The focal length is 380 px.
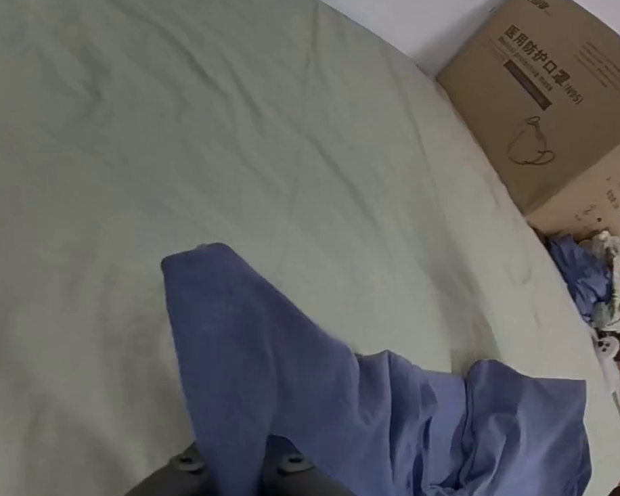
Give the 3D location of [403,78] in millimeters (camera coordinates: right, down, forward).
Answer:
(224, -390, 827)

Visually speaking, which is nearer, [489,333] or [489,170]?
[489,333]

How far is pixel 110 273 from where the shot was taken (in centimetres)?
18.6

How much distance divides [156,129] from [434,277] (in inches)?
11.72

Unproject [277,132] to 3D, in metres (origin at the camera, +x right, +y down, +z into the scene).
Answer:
(-0.029, -0.111, 0.359)

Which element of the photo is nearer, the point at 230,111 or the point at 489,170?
the point at 230,111

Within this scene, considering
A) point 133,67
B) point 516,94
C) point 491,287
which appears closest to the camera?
point 133,67

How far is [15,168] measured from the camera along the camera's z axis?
17.9 cm

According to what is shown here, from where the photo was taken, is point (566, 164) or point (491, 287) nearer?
point (491, 287)

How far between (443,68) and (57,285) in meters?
1.300

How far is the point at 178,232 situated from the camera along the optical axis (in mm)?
228

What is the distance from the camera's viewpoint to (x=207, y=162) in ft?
0.915

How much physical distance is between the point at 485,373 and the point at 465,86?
101.3 cm

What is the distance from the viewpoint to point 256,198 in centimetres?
28.8

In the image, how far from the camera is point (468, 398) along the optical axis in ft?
0.955

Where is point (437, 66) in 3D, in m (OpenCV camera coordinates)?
(0.438, -0.596, 1.156)

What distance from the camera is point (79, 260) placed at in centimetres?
17.8

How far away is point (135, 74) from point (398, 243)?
29.1 cm

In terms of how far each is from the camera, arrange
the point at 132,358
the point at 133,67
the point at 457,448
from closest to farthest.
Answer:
the point at 132,358, the point at 457,448, the point at 133,67

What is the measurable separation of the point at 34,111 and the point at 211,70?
0.197 m

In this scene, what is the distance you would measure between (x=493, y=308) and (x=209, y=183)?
37.0cm

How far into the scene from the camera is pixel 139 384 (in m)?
0.164

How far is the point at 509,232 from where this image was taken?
65.8 centimetres
